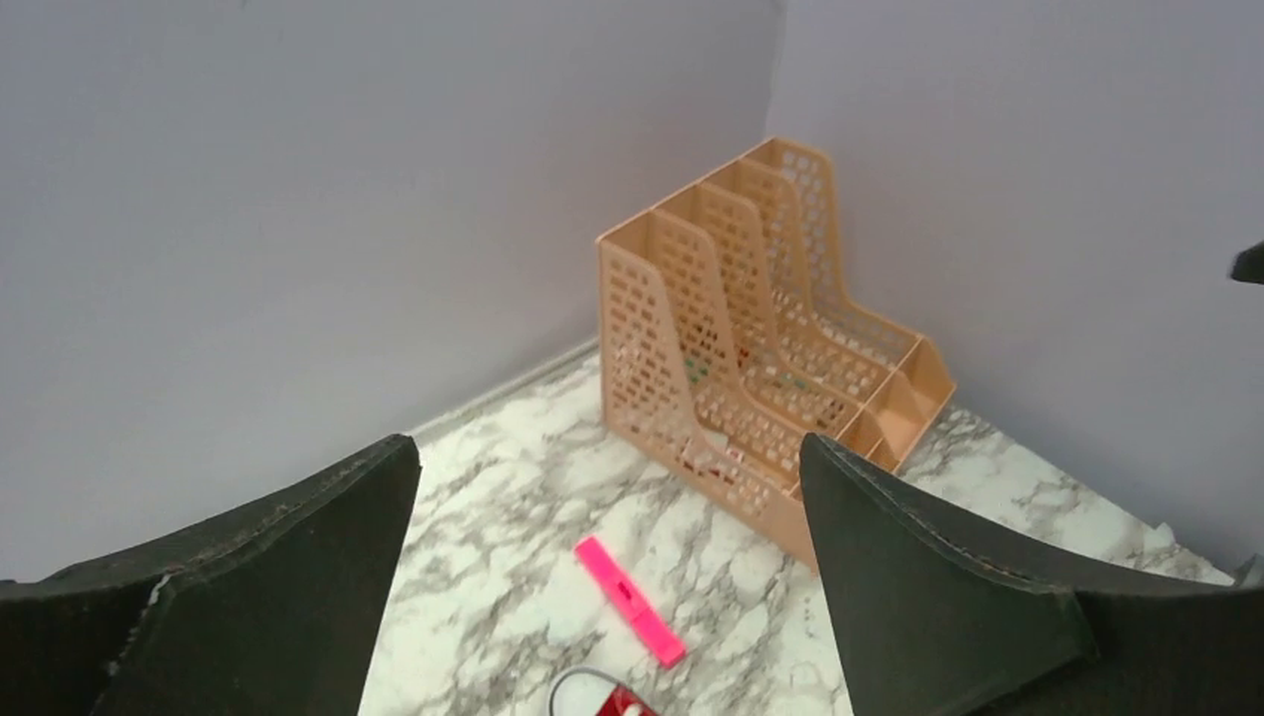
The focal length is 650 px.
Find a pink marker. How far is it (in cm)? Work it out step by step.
Location: (665, 645)
Endpoints: (582, 543), (677, 660)
Span in the image = √((677 − 582)² + (660 − 543)²) = 151 px
Physical span ≈ 15.5 cm
Distance from the camera = focal length × physical span / span in the image = 650 × 15.5 / 151 = 66.7 cm
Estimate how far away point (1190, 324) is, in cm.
64.0
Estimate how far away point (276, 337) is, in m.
0.639
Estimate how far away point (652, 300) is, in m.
0.645
